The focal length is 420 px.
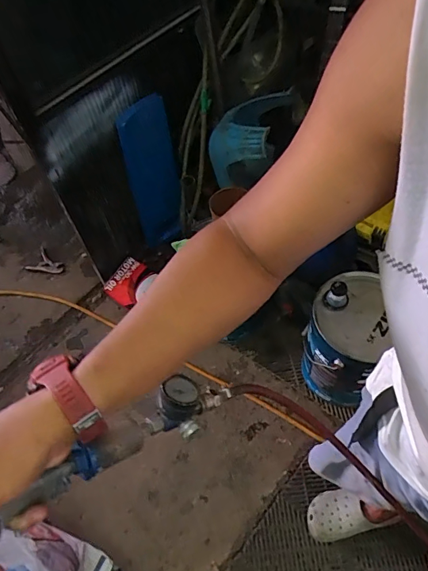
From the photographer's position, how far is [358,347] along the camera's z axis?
1124mm

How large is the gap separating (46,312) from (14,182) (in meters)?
0.87

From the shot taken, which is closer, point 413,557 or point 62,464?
point 62,464

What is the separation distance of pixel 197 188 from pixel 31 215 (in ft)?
3.26

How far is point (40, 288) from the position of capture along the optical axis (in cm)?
180.2

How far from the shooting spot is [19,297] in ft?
5.67

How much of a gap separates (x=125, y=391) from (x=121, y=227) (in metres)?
1.31

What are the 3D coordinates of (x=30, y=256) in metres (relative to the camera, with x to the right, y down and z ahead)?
(-0.805, -0.127, 1.838)

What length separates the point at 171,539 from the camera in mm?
1222

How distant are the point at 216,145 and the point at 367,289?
599 mm

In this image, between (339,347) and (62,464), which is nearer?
(62,464)

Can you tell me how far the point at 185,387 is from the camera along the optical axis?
1.409ft

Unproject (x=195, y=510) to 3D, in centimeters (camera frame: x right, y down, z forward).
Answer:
(-5.5, 67.7, 126.5)

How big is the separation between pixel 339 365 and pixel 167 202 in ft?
3.12

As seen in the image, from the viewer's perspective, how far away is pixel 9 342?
1627 mm

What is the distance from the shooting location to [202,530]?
1.23 m

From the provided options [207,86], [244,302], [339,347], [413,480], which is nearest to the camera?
[244,302]

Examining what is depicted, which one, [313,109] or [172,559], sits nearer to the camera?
[313,109]

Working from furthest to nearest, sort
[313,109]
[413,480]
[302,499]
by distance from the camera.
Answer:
[302,499], [413,480], [313,109]

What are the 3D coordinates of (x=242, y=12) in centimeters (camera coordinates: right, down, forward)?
(9.3, -88.8, 136.8)

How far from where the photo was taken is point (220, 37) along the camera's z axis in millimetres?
1327

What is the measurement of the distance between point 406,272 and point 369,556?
3.851 ft

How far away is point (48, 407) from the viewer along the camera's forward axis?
316mm
